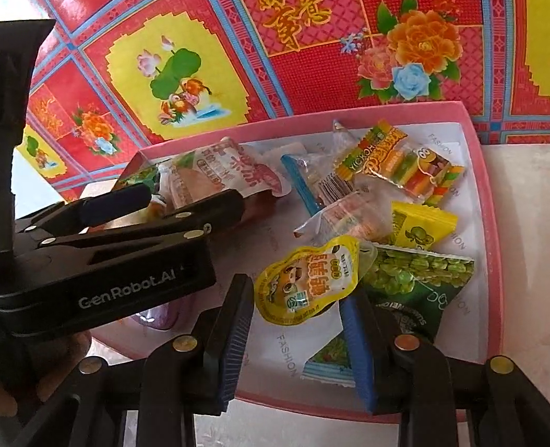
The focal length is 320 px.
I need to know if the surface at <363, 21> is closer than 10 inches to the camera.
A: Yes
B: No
A

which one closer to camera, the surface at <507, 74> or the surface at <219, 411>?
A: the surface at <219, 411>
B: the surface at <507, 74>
A

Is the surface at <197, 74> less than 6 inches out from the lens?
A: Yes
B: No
B

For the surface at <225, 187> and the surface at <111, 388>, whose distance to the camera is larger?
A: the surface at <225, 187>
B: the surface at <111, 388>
A

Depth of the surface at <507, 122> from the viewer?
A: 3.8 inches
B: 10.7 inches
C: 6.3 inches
C

